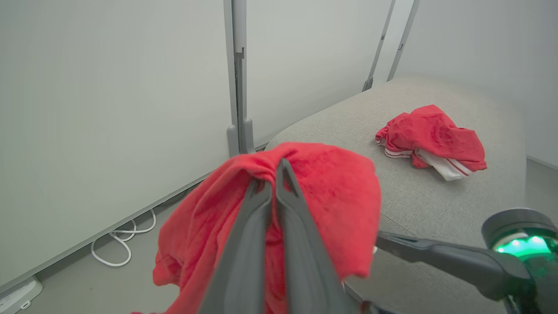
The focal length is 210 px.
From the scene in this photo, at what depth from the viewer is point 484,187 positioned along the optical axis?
1.356 feet

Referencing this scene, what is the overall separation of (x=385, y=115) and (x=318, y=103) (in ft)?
1.904

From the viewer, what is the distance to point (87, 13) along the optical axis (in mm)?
385

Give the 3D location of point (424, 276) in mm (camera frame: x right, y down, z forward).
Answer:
(238, 206, 341)

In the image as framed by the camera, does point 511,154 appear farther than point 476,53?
No

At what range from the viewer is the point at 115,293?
542 mm

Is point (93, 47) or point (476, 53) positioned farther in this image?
point (476, 53)

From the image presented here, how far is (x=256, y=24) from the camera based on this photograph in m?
0.672

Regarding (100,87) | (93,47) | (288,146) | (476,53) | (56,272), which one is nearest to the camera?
(288,146)

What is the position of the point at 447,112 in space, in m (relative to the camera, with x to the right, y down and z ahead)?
(0.541, -0.126, 0.672)

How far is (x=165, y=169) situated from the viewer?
67.3 cm

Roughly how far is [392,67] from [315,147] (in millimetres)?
1569

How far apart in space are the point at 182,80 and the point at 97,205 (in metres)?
0.413

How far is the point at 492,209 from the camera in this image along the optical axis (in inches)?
14.78

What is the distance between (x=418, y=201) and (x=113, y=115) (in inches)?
27.07

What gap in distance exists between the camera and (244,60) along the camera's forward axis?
0.705 meters

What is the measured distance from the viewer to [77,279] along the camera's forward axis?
0.558m

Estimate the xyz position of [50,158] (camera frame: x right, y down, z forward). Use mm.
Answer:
(-507, 15, 441)

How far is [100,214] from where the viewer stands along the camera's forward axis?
0.578 metres

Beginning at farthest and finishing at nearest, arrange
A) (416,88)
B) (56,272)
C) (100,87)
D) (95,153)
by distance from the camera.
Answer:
(416,88)
(56,272)
(95,153)
(100,87)

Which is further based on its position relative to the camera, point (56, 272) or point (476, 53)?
point (476, 53)

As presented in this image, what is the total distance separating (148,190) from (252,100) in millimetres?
473

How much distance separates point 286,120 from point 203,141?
43.7 cm
